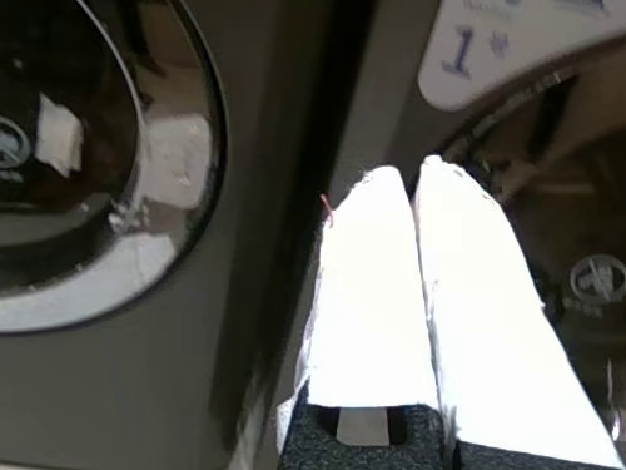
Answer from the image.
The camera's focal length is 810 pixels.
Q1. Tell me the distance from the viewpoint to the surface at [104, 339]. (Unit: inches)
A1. About 35.8 in from the camera.

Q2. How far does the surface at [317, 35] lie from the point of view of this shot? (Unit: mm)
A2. It's about 657 mm away.

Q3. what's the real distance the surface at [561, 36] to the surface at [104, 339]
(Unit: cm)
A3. Looks like 58.6 cm.

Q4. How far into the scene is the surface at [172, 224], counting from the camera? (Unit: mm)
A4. Around 783 mm.

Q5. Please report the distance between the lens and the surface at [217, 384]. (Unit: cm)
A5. Approximately 97.3 cm.

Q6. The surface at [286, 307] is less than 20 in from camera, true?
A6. No.

